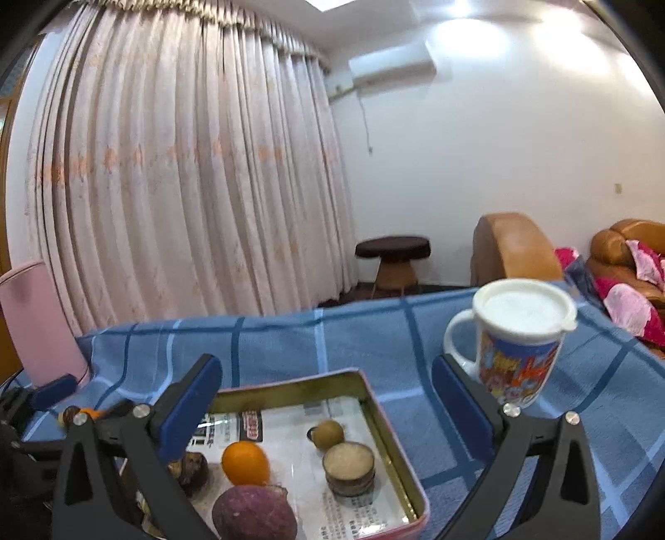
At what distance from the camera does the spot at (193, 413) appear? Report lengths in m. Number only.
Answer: 0.07
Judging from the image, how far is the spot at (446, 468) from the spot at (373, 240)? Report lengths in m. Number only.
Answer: 2.11
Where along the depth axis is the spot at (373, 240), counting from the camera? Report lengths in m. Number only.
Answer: 2.15
